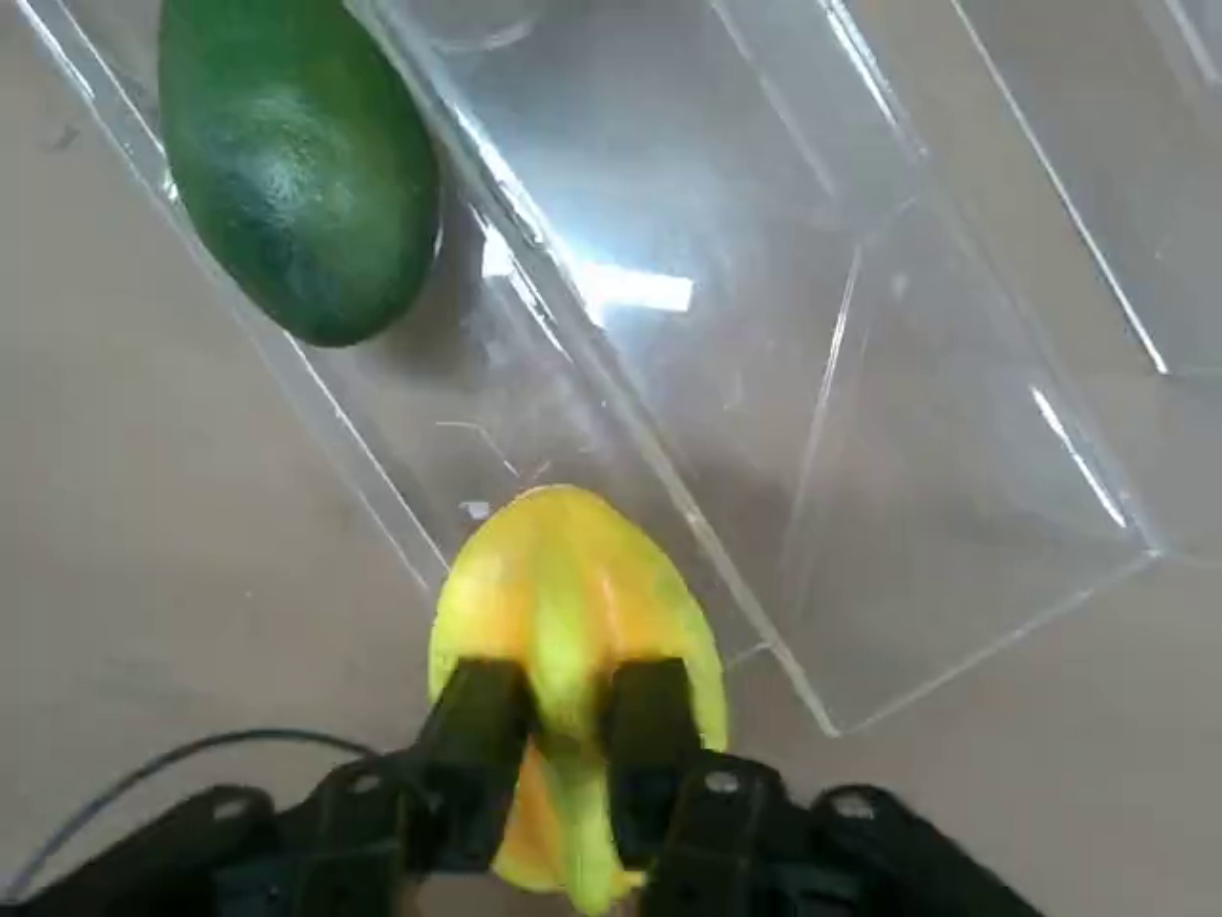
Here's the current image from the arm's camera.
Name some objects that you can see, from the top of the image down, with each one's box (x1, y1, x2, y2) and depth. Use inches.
green avocado: [158, 0, 439, 346], 6.0 in
clear plastic container: [21, 0, 1159, 734], 9.3 in

